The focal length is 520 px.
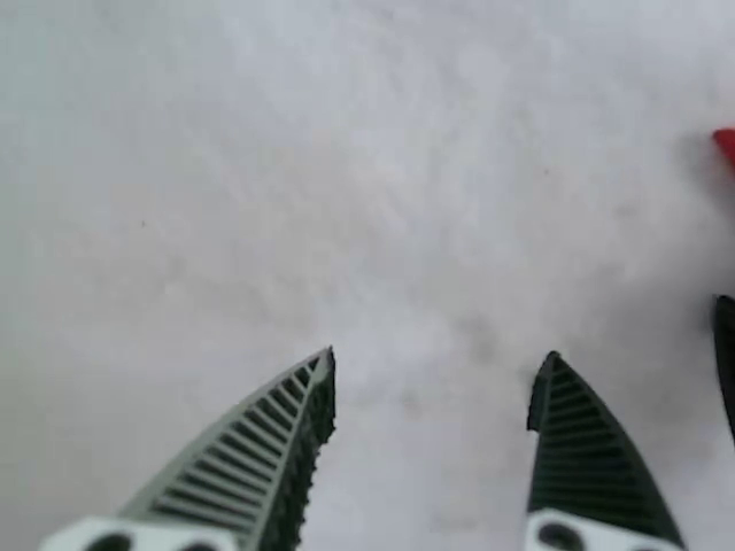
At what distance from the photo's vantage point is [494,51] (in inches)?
4.68

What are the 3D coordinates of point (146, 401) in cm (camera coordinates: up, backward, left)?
(-3.4, -14.2, 6.0)

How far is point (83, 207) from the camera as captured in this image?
131 millimetres

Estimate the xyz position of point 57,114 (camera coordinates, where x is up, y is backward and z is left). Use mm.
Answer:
(39, -126, 75)

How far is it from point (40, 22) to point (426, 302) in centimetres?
11.4

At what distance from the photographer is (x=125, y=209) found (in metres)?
0.130

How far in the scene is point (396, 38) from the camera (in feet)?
0.391

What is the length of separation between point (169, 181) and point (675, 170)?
4.80 inches

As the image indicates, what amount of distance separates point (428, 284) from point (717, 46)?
85 mm

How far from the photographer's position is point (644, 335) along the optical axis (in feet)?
0.433

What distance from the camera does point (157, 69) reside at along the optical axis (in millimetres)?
123

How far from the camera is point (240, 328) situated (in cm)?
13.6

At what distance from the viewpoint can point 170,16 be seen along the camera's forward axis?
0.394ft

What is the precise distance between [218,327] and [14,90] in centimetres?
7.5

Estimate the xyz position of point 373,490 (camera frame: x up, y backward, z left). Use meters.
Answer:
(-0.060, -0.145, -0.002)

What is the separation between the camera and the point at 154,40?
0.121m

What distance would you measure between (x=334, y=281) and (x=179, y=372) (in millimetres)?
49

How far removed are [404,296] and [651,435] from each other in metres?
0.075
